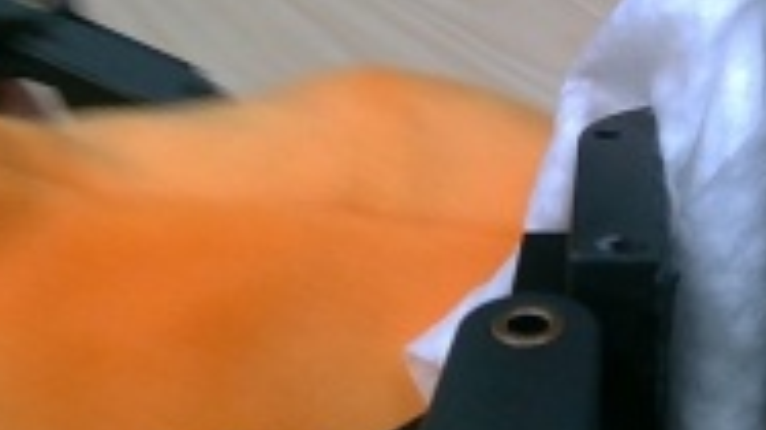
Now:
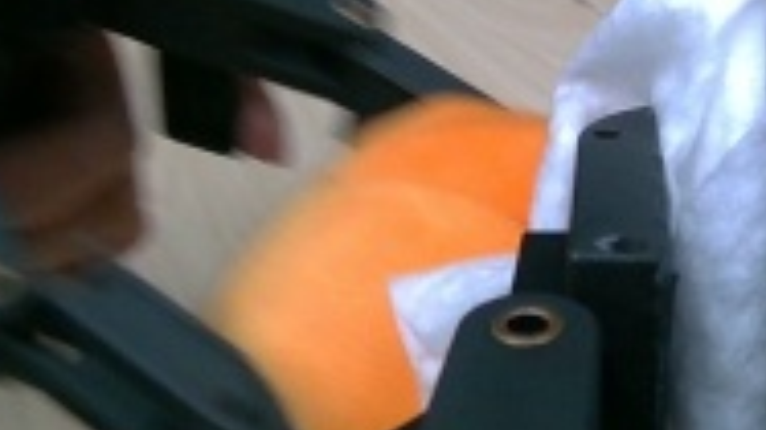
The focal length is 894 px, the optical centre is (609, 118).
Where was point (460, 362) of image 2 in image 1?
on the gripper
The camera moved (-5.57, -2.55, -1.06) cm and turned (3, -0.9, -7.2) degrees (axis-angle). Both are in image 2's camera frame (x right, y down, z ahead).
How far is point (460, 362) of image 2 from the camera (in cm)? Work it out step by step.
In image 1: it moves with the camera, so can't triangulate
Depth by eye ≈ 6.4 cm
